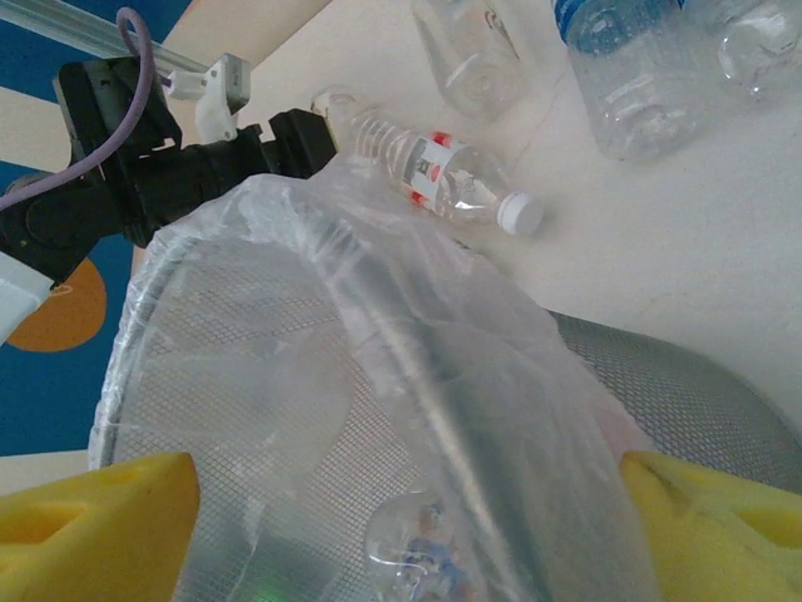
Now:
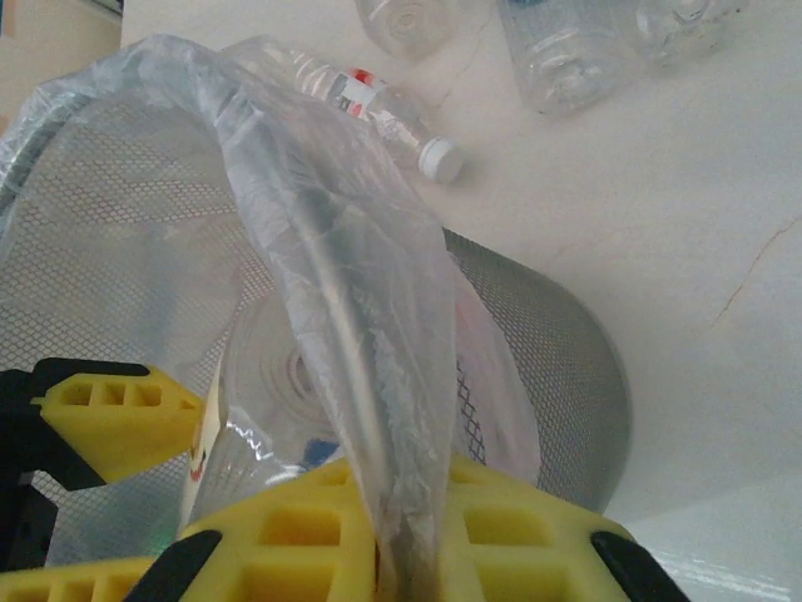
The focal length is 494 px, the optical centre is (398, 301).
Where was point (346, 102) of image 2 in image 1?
[425, 164]
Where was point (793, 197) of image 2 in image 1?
out of view
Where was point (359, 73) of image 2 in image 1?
[437, 135]
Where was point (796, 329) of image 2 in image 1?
out of view
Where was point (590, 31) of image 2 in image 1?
[669, 76]
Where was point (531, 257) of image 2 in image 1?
[620, 308]
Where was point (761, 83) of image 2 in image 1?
out of view
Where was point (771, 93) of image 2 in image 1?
out of view
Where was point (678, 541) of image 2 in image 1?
out of view
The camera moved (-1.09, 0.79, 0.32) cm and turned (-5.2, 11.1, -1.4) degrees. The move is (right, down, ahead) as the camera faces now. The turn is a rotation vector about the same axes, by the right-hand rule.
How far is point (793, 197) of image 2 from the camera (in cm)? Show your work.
In image 1: out of view, so can't triangulate
Depth by eye: about 26.9 cm
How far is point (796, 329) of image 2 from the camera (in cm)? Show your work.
In image 1: out of view, so can't triangulate
Depth by eye: about 26.5 cm
